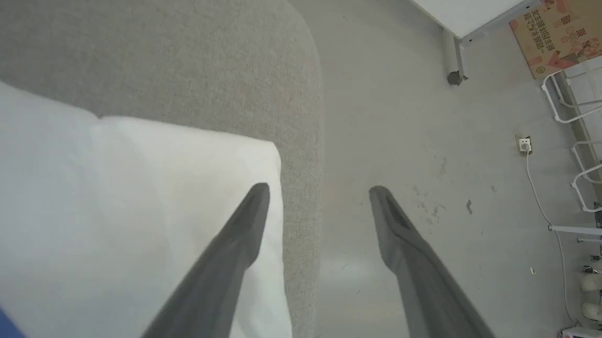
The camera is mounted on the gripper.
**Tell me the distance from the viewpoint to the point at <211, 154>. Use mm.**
183 millimeters

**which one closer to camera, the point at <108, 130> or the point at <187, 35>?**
The point at <108, 130>

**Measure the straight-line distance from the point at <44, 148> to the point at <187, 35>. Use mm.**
117 millimeters

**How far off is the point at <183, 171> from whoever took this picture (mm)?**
172 millimeters

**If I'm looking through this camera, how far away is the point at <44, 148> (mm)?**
134 millimeters

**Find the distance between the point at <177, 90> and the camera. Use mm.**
179 millimeters

